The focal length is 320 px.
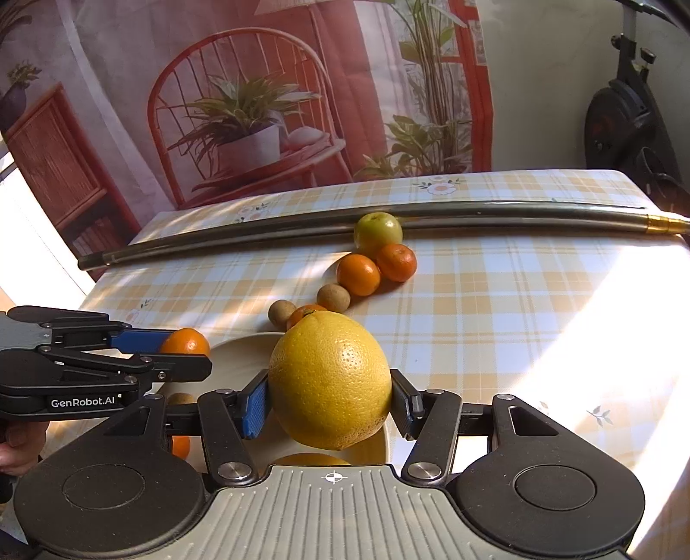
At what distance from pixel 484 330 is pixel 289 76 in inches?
25.45

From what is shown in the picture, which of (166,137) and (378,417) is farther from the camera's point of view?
(166,137)

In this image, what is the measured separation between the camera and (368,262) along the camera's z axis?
27.5cm

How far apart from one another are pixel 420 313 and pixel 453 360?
0.174ft

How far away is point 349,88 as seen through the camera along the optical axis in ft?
2.082

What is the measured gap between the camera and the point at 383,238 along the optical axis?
291mm

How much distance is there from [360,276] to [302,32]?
0.607 m

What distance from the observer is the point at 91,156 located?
505 millimetres

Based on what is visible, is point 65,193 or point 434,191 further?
point 65,193

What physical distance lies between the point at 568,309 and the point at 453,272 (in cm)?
11.2

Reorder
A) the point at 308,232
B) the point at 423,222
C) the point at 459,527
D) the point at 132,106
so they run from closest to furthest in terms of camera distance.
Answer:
the point at 459,527
the point at 423,222
the point at 308,232
the point at 132,106

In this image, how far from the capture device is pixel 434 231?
326 mm

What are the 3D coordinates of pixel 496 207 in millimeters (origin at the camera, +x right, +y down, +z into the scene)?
(169, -95, 287)

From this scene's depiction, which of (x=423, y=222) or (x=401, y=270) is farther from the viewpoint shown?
(x=423, y=222)

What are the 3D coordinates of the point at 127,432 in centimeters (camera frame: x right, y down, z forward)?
(-5.3, 3.5, 6.8)

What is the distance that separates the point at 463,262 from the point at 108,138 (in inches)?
27.99

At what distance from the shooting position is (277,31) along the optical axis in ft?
1.606

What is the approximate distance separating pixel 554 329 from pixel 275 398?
0.216m

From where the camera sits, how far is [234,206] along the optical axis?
0.518m

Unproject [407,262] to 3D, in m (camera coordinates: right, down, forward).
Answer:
(0.067, -0.034, 0.271)

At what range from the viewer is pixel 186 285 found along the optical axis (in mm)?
382

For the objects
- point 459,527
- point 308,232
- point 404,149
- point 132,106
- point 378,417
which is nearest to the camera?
point 459,527

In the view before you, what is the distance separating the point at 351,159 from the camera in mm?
759
